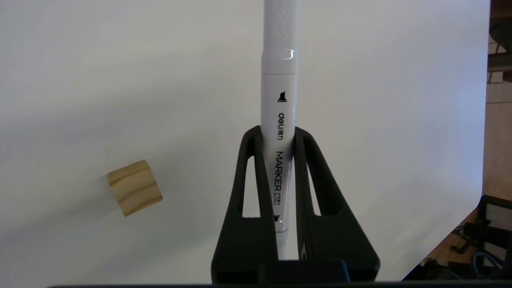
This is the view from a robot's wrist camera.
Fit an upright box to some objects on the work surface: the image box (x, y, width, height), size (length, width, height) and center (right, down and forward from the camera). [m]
1. wooden block: [108, 160, 55, 57]; [0.027, 0.025, 0.024]; [-0.082, 0.027, 0.173] m

